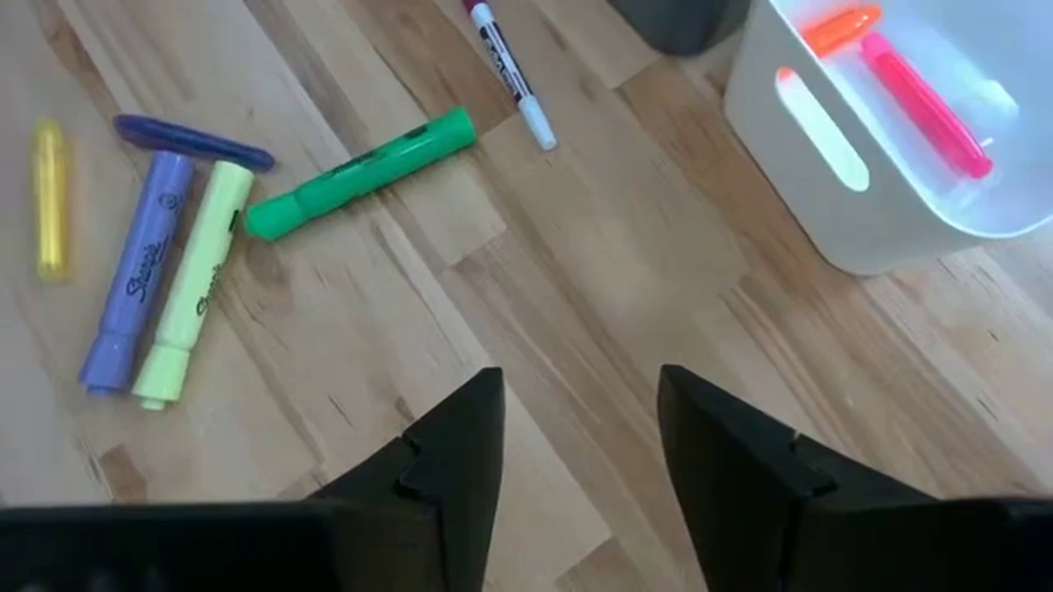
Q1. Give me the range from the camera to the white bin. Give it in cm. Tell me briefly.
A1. Around 20 cm.

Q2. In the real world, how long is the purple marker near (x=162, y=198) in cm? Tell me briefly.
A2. That's around 12 cm.

